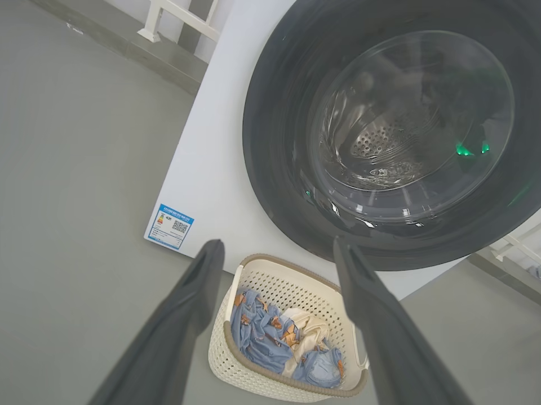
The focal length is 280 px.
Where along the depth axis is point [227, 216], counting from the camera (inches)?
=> 19.9 in
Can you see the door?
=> yep
